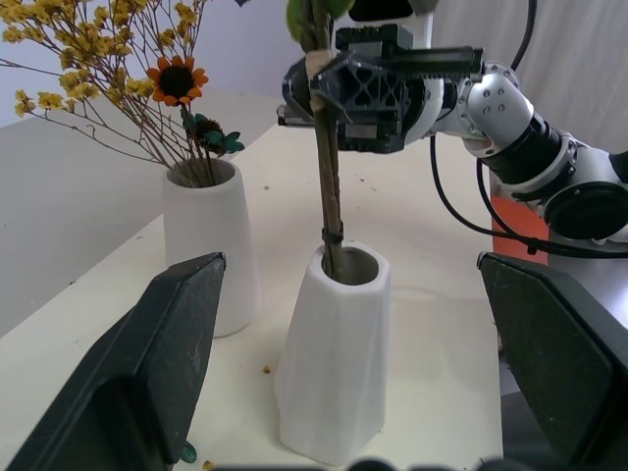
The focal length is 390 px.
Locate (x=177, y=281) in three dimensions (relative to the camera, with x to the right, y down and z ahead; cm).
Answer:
(-2.8, 0.9, 7.8)

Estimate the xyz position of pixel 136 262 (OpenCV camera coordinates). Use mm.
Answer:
(-172, 24, 373)

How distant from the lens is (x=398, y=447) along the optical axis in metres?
0.251

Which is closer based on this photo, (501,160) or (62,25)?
(62,25)

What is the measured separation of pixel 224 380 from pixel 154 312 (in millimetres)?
231

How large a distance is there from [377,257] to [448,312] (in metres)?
0.193

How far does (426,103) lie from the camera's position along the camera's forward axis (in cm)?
21.5

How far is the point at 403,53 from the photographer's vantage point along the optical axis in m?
0.186

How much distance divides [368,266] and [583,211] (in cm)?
22.2

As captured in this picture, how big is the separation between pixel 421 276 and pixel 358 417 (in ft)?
0.672

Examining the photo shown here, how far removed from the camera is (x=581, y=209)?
1.006 feet

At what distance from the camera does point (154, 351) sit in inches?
2.46

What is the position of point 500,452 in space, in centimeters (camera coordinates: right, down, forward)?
(12.3, 14.3, 25.4)

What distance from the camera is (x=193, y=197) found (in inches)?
9.63

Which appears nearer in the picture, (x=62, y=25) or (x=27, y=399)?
(x=62, y=25)

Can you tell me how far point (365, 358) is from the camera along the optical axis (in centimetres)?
19.3

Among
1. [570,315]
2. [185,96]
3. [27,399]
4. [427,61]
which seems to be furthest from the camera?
[27,399]

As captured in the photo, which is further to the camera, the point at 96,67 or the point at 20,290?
the point at 20,290

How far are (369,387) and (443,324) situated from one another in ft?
0.518

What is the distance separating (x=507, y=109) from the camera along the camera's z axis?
0.917ft

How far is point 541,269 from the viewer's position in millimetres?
83

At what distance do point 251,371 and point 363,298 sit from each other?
0.488ft

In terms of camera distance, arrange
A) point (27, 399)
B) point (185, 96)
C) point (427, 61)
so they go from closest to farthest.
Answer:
point (427, 61) < point (185, 96) < point (27, 399)
